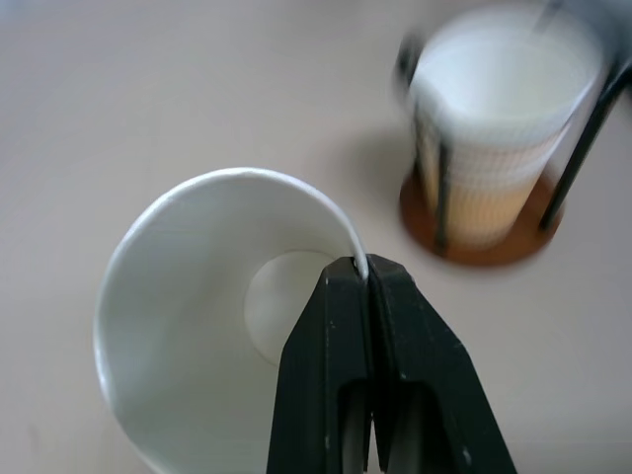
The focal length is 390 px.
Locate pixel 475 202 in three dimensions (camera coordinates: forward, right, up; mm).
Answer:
(208, 85, 19)

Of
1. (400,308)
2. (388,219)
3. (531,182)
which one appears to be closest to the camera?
(400,308)

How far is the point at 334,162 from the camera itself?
316 millimetres

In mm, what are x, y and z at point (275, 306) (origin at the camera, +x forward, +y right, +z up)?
(152, -16, -26)

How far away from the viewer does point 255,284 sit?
0.154 m

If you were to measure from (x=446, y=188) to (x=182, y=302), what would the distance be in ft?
0.485

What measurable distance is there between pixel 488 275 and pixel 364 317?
0.207m

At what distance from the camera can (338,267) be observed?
8.3cm

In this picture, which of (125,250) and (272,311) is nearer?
(125,250)

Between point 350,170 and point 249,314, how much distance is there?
18.5 cm

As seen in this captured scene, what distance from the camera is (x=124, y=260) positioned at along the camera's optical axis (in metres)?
0.091

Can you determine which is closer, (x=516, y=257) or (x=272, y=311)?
(x=272, y=311)

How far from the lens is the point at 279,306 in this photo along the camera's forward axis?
151 mm

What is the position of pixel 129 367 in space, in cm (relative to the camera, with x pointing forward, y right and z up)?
(9.5, -4.6, -3.2)

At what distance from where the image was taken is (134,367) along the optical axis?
0.096 meters

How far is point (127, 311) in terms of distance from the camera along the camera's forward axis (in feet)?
0.316

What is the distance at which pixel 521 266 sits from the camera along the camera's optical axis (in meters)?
0.246

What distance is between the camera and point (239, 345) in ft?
0.469

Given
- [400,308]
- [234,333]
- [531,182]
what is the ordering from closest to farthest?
1. [400,308]
2. [234,333]
3. [531,182]

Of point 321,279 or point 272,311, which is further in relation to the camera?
point 272,311

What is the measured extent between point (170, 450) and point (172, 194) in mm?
58

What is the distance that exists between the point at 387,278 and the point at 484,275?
0.651ft
